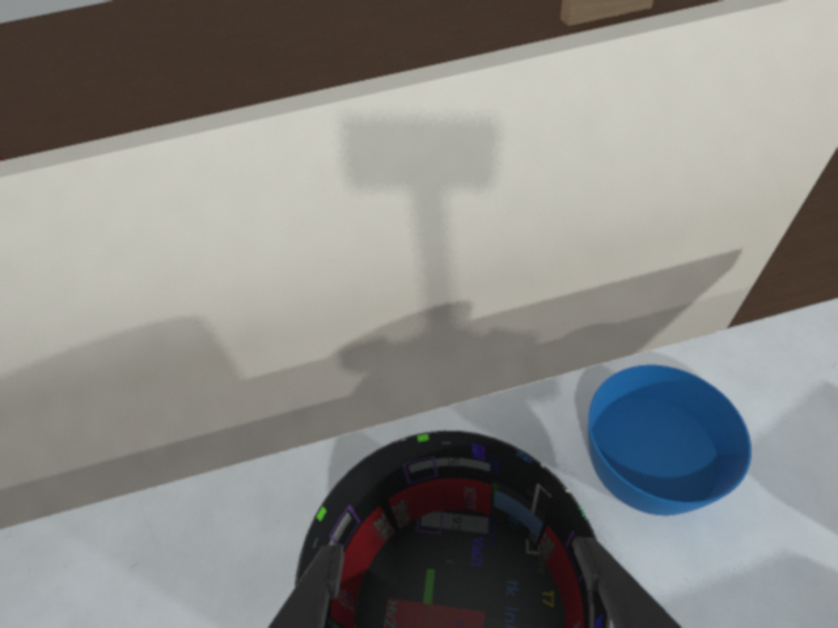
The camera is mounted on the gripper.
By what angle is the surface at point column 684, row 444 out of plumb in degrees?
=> 90
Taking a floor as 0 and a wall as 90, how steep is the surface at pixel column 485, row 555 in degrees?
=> 0
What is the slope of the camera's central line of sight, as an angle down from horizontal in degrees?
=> 51
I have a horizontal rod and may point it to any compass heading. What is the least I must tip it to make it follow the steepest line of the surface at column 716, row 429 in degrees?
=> 80
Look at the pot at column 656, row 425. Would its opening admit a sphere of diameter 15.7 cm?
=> no
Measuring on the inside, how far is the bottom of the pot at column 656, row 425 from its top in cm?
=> 3.8
